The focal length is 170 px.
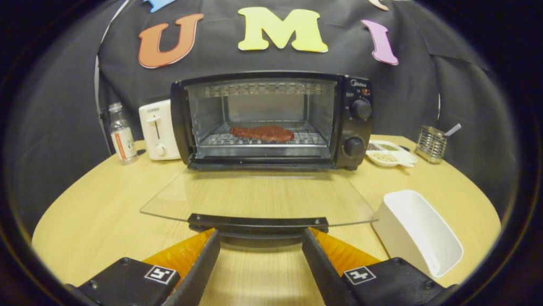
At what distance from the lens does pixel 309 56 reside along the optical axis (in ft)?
1.84

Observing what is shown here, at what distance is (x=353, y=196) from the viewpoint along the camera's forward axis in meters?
0.25

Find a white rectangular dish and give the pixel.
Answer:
(419, 231)

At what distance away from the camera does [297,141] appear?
1.079 ft

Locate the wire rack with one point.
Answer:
[310, 139]

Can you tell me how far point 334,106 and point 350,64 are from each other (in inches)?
19.75

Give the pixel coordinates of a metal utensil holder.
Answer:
(431, 143)

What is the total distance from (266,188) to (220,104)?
31.9 centimetres

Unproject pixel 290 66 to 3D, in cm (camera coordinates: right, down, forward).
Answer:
(7.5, -37.8, 57.4)

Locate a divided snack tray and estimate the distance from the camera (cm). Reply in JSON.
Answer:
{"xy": [390, 154], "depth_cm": 36.5}

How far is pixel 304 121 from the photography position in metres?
0.49

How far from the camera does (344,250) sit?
9.3 cm

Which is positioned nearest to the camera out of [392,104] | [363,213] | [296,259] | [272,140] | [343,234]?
[296,259]

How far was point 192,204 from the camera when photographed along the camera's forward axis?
22.4cm

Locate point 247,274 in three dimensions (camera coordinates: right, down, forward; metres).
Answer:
(-0.022, 0.133, 0.123)

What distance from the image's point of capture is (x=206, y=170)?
32.5 centimetres

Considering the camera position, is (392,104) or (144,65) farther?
(392,104)

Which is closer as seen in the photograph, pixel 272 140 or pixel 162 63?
pixel 272 140

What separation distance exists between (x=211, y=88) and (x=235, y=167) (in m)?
0.17

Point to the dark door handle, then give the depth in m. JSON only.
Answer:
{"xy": [257, 223], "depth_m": 0.139}

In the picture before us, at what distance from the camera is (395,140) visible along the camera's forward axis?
52.0 centimetres

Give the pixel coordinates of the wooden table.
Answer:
(93,221)

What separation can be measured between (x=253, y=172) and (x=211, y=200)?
10.7 centimetres
